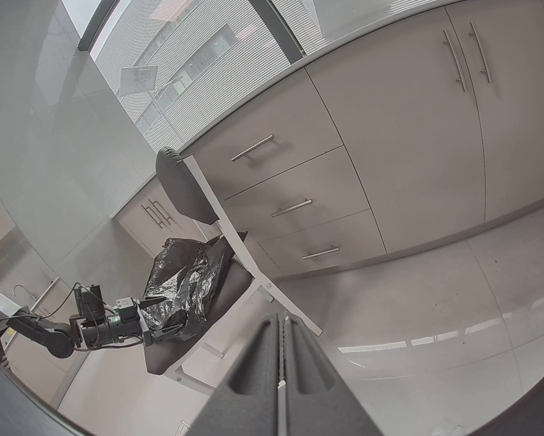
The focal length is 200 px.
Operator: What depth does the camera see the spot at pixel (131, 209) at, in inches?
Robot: 36.5 in
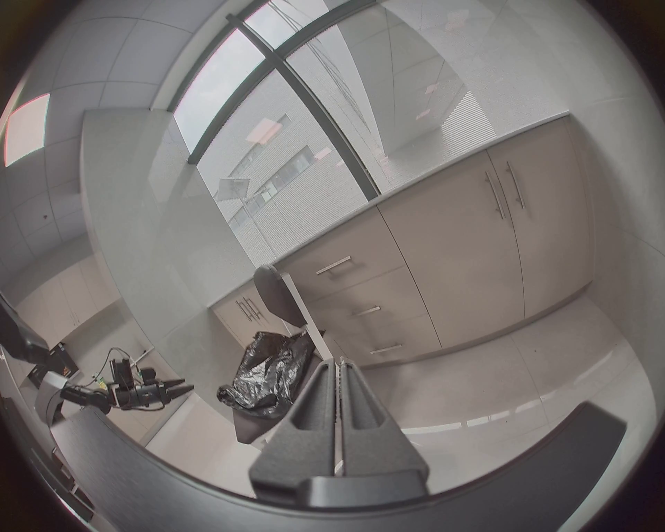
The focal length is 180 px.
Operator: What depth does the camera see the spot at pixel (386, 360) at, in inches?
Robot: 30.8 in
